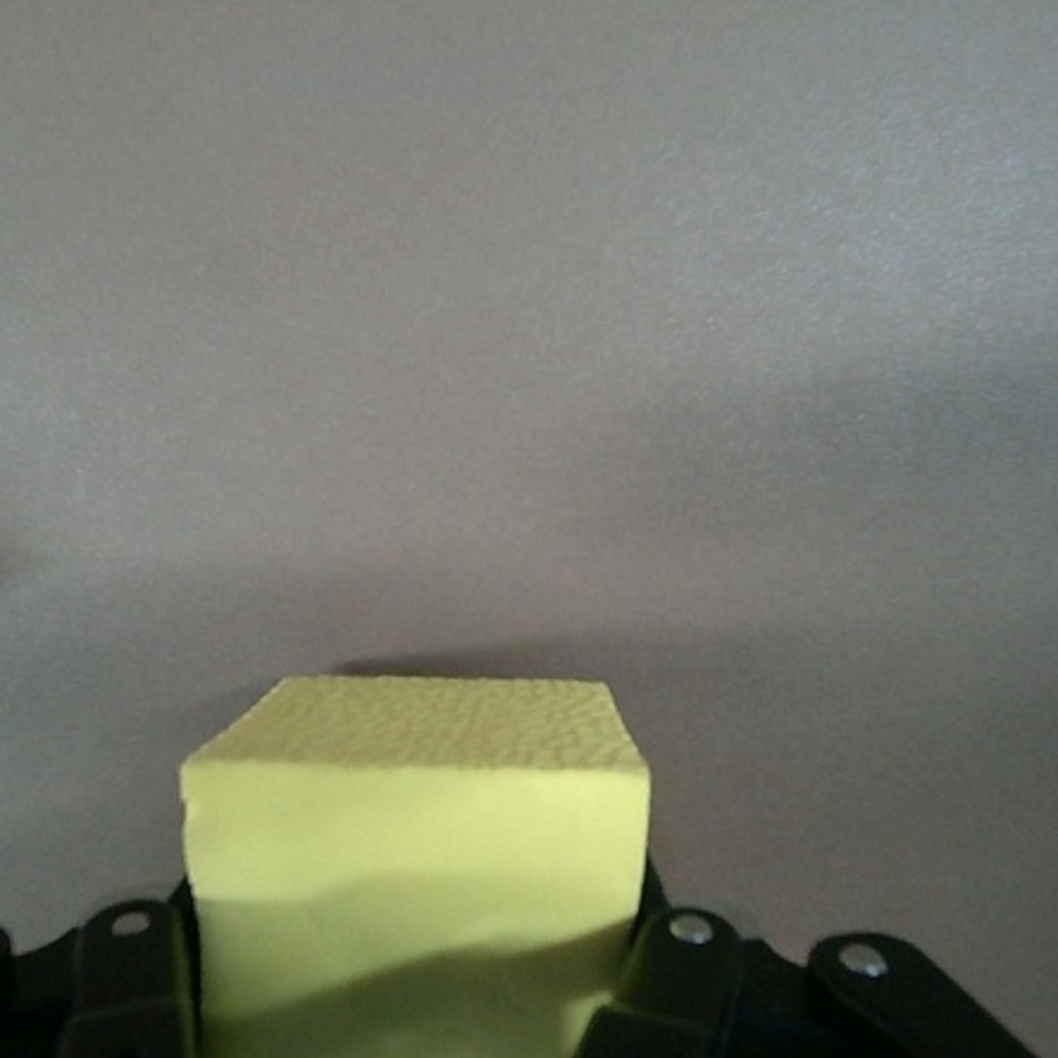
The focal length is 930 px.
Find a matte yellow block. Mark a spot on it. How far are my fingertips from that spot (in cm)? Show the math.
Where the fingertips would meet: at (435, 871), depth: about 16.4 cm
Matte yellow block: at (415, 851), depth: about 11.3 cm
Forward = object depth - fingertip depth = 11.3 - 16.4 = -5.1 cm
Right of the fingertips: about 0.1 cm
Down from the fingertips: about -2.2 cm
Distance = sqrt(forward^2 + right^2 + down^2) = sqrt((-5.1)^2 + 0.1^2 + (-2.2)^2) = 5.6 cm
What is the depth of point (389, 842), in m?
0.113
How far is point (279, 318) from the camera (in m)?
0.178
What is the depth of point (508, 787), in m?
0.113
